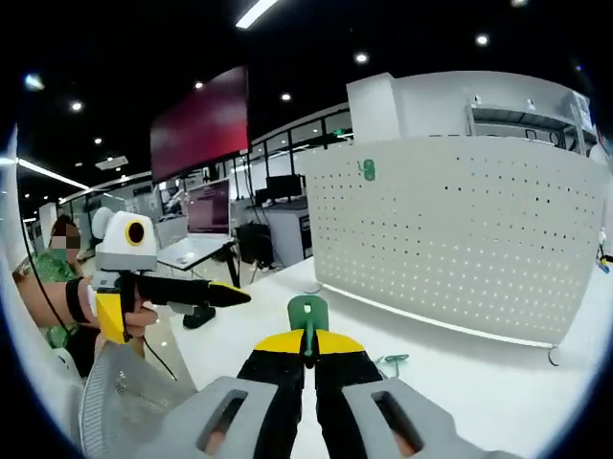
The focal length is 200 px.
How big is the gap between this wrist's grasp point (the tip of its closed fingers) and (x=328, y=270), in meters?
0.429

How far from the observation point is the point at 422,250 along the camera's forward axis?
1.132 feet

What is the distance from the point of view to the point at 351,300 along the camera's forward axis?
0.495 meters

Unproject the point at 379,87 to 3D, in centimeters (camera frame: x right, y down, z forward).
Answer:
(95.2, -203.2, 207.8)

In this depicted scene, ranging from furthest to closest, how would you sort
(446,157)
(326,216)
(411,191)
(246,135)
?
1. (246,135)
2. (326,216)
3. (411,191)
4. (446,157)

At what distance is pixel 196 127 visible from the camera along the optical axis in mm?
600

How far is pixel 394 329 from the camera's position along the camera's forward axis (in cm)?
36.8

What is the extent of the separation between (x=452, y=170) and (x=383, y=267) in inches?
9.81

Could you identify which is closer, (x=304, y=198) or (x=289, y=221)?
(x=289, y=221)

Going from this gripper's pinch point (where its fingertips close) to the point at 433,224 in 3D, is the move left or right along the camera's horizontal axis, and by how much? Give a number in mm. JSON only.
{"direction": "right", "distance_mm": 213}

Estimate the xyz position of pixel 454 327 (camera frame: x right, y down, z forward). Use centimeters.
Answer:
(30.6, 19.3, 31.6)

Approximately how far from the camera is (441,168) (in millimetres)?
280

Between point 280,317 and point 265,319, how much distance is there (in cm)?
3.5

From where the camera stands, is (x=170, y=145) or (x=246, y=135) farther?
(x=170, y=145)

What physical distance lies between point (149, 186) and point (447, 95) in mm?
6123

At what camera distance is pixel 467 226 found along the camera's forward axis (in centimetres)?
26.9

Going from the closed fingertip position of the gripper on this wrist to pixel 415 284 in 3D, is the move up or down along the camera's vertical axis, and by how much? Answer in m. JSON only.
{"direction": "down", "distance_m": 0.044}

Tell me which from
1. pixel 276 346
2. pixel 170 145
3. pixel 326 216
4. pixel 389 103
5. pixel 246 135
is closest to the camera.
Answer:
pixel 276 346

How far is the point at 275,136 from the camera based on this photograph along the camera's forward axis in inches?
183.38

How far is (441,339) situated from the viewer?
300 mm

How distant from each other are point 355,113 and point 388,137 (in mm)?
630

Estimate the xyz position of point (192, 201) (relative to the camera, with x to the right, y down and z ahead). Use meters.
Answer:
(-0.563, -0.172, 0.853)

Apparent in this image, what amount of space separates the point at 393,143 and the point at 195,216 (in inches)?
34.00

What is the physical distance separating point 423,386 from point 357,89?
3204 mm

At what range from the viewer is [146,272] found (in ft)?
0.574

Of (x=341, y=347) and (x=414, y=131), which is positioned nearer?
(x=341, y=347)

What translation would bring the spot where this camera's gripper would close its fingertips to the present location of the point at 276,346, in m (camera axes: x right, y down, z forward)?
(-0.027, -0.005, -0.045)
